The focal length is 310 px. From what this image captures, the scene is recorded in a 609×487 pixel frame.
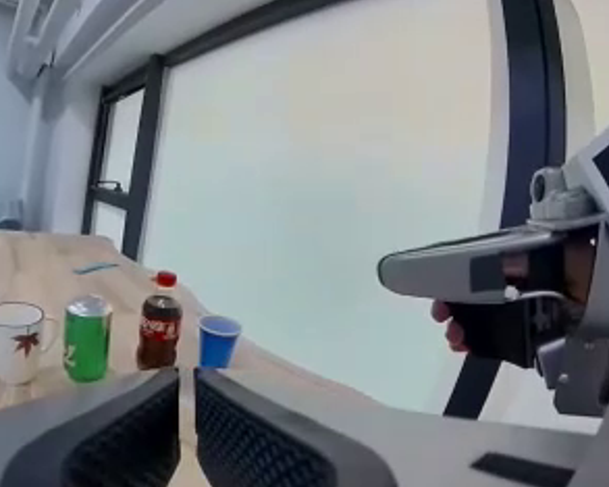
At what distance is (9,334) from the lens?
0.837 ft

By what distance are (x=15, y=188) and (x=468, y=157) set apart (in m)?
3.389

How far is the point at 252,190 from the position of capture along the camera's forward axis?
1193 mm

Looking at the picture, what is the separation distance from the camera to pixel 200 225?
137.0cm

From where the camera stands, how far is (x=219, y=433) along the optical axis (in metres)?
0.095

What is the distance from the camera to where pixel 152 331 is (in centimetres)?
40.0

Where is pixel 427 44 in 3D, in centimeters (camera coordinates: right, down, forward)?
(37.0, -52.4, 81.3)

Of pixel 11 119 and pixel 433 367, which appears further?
pixel 11 119

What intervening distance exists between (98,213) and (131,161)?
25.32 inches

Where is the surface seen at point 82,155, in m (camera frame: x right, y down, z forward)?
(-1.681, -0.690, 1.970)

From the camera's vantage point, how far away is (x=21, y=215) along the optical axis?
6.536 feet

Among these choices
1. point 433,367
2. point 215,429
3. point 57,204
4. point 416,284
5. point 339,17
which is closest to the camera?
point 215,429

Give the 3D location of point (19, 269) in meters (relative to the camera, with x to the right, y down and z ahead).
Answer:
(-0.726, 0.088, 0.604)

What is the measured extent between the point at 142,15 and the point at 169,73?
0.467 m

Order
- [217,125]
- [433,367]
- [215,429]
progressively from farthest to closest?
[217,125]
[433,367]
[215,429]

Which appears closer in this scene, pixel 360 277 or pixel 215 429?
pixel 215 429

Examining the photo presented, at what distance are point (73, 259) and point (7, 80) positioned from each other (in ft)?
9.209

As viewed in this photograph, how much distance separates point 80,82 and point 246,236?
79.01 inches

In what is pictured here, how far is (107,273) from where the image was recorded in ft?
2.578

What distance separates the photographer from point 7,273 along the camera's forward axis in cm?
55.3

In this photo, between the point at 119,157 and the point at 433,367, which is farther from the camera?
the point at 119,157

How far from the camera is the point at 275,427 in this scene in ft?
0.256

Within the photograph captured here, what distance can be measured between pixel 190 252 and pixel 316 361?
76.5 cm
